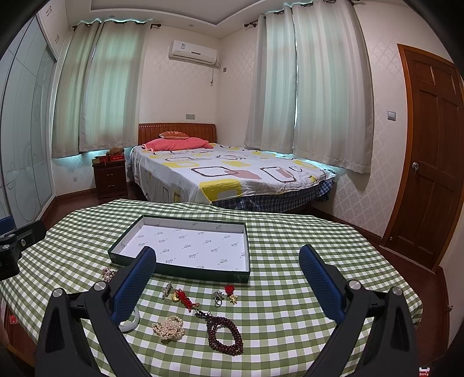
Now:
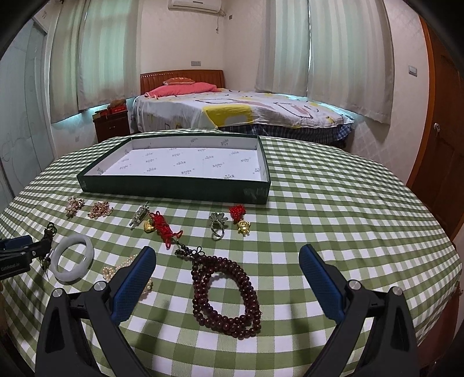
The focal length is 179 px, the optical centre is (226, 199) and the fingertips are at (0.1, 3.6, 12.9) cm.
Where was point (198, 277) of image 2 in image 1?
[210, 327]
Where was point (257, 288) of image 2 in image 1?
[241, 332]
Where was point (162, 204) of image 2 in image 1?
[180, 282]
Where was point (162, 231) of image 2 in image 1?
[185, 302]
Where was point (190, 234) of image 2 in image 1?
[202, 303]
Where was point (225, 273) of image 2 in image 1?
[224, 325]
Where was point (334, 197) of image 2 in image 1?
[297, 273]
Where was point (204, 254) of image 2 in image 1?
[212, 315]
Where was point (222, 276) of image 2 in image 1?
[222, 326]
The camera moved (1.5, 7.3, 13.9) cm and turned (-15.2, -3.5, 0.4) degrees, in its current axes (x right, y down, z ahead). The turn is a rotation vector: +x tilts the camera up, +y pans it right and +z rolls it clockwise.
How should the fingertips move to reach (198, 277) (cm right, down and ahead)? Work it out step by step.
Same point in image 1: (210, 327)
Lens distortion: too large to triangulate
Estimated depth ≈ 13.9 cm
Right of the camera ≈ -2.3 cm
Down from the camera ≈ 6.7 cm
Offset = (right, down, depth) − fingertips = (-2.3, 6.7, 13.9) − (0.1, 3.6, 12.9) = (-2.4, 3.1, 1.0) cm
Between the fingers? no
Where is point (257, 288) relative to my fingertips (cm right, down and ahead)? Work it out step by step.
Same point in image 1: (241, 332)
Lens distortion: too large to triangulate
Estimated depth ≈ 13.9 cm
Right of the camera ≈ 2.7 cm
Down from the camera ≈ 7.7 cm
Offset = (right, down, depth) − fingertips = (2.7, 7.7, 13.9) − (0.1, 3.6, 12.9) = (2.6, 4.1, 1.0) cm
Between the fingers? no
